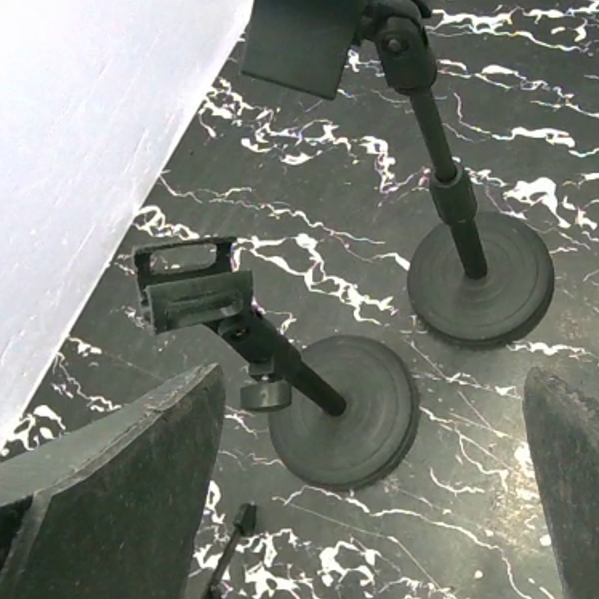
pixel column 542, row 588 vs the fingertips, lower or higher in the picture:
lower
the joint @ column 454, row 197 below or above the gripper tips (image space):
above
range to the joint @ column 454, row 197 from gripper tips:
23.1 centimeters
